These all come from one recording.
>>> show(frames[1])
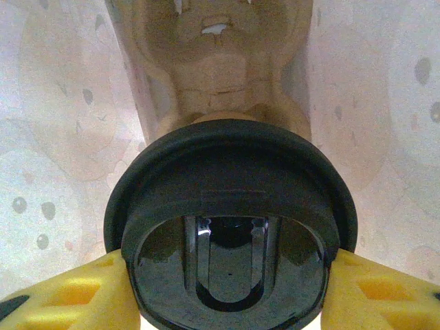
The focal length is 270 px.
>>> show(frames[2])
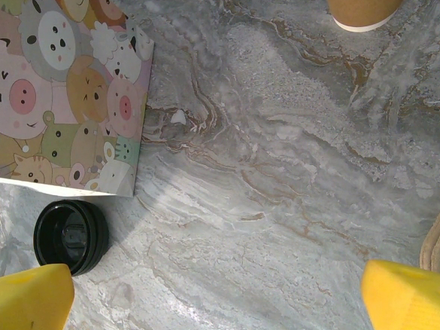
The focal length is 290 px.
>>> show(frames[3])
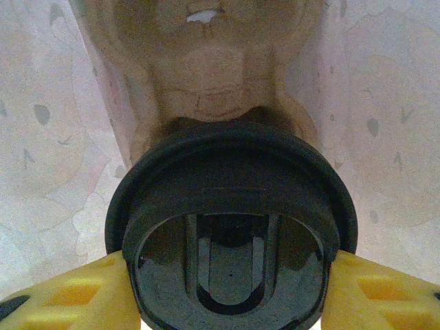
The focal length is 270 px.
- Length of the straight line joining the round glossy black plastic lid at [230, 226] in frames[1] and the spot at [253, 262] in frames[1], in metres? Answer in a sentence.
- The segment joining the round glossy black plastic lid at [230, 226] in frames[1] and the spot at [253, 262] in frames[1] has a length of 0.014 metres.
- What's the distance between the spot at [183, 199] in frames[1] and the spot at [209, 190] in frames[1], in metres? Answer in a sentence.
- The distance separating the spot at [183, 199] in frames[1] and the spot at [209, 190] in frames[1] is roughly 0.007 metres.
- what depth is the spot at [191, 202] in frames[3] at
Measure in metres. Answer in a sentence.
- The distance between the lens and the spot at [191, 202] in frames[3] is 0.069 metres.
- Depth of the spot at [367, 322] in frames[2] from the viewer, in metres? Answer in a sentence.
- Relative to the camera, the spot at [367, 322] in frames[2] sits at a depth of 0.242 metres.
